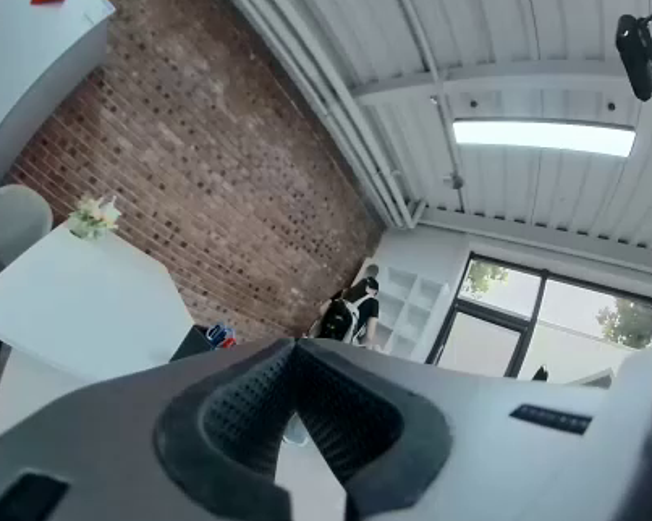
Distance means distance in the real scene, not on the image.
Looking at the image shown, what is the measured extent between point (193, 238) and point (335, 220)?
1558 mm

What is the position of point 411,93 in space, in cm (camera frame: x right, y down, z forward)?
(70.3, -125.2, 158.0)

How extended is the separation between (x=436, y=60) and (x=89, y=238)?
2419mm

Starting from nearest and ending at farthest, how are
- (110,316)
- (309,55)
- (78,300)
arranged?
(78,300) < (110,316) < (309,55)

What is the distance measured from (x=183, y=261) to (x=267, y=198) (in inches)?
33.61

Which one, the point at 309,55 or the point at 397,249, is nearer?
the point at 309,55

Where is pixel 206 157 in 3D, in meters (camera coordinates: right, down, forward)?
(-0.833, -0.708, 1.469)

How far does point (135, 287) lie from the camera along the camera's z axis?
2.406ft

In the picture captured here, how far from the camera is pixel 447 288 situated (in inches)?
101.93

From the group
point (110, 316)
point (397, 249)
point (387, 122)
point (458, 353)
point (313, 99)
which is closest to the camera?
point (110, 316)

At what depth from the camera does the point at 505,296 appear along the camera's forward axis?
2.745 meters

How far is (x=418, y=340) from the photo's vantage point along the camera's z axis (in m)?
2.447

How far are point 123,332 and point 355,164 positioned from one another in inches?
97.50

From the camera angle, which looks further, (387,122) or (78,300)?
(387,122)

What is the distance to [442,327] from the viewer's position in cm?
291.4

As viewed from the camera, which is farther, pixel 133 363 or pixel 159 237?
pixel 159 237

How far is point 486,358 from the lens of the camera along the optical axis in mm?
2630

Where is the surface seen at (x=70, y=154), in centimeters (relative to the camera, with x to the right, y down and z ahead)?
(-143.6, -54.5, 84.4)

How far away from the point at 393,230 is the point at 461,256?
0.998 metres

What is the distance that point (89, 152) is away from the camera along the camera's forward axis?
3.030ft

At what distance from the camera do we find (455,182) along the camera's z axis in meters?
1.973

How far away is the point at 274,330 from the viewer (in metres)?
2.478

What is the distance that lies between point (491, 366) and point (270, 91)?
3.635m
